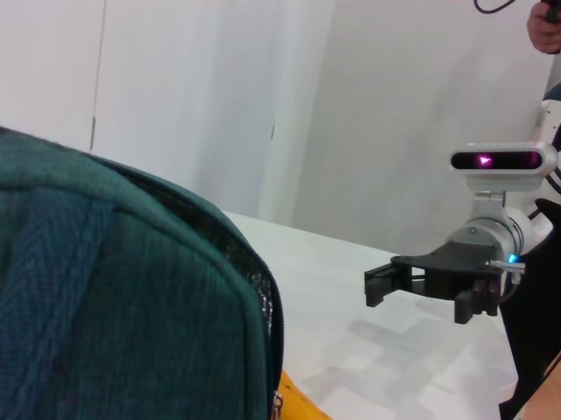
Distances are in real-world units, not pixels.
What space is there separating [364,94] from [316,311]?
41.68 inches

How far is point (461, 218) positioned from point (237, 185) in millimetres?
702

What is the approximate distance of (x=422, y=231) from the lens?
61.61 inches

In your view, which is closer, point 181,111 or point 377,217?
point 181,111

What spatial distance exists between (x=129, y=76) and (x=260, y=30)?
0.451 meters

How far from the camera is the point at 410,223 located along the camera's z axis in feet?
5.154

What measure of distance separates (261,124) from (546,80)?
0.800 m

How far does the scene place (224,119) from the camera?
107.4 cm

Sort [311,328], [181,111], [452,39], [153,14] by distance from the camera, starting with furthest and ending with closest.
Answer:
[452,39], [181,111], [153,14], [311,328]

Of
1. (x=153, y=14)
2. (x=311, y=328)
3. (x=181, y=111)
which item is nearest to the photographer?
(x=311, y=328)

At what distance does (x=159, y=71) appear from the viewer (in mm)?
823

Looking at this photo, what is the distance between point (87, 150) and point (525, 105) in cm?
122.4

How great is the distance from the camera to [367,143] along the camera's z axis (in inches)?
61.47

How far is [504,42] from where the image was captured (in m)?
1.448

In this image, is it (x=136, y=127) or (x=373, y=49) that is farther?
(x=373, y=49)

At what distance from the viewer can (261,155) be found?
1306 millimetres

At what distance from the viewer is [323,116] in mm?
1569

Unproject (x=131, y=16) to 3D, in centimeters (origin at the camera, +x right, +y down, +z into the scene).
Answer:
(-19.4, -26.6, 72.7)

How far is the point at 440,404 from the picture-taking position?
45.8 cm

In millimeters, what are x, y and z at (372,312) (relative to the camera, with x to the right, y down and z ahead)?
(117, 121, 640)

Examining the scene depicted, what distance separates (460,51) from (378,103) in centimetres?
25.6

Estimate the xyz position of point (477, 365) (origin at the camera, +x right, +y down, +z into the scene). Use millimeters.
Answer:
(208, 157, 553)

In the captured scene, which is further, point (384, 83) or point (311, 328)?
point (384, 83)
